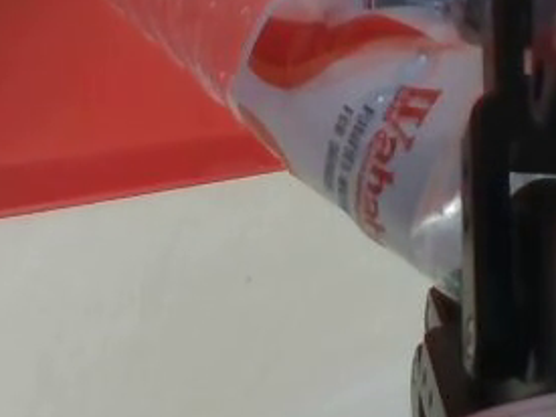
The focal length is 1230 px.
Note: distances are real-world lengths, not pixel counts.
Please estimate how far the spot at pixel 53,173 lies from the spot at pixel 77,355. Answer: Estimated: 3.9 inches.
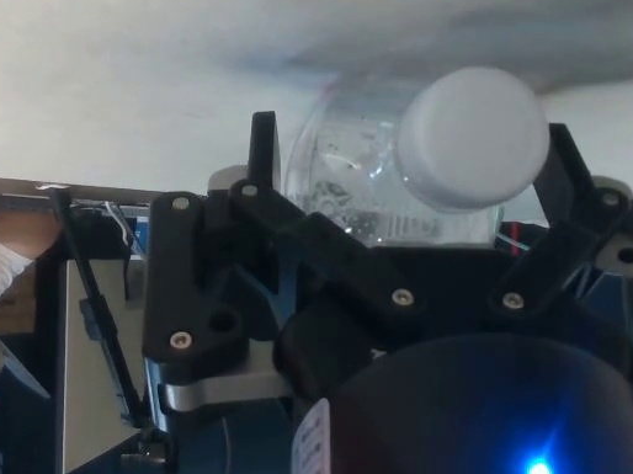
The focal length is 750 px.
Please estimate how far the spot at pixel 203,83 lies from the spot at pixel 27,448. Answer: Estimated: 131.5 inches.
